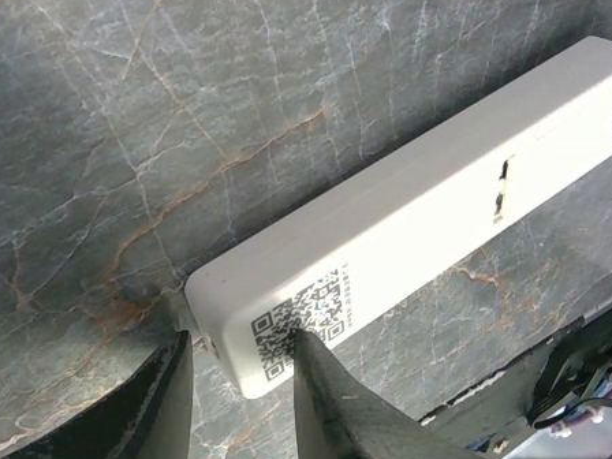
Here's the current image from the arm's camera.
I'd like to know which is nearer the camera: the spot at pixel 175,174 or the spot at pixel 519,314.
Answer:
spot at pixel 175,174
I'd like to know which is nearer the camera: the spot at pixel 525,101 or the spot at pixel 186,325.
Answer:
spot at pixel 186,325
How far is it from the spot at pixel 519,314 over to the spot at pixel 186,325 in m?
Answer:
0.200
